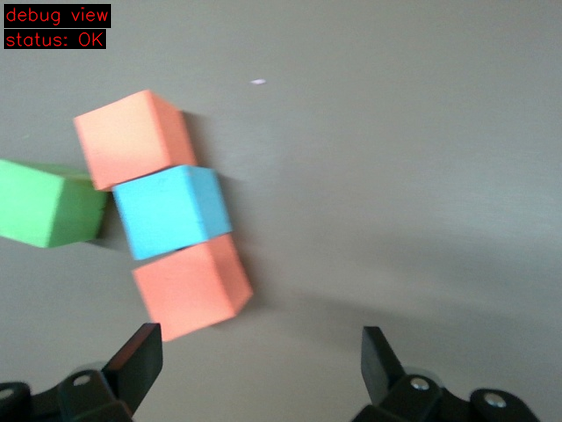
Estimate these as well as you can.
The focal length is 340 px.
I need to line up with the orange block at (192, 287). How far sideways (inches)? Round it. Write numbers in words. left by two inches
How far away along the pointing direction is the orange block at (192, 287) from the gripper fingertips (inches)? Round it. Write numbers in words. four inches
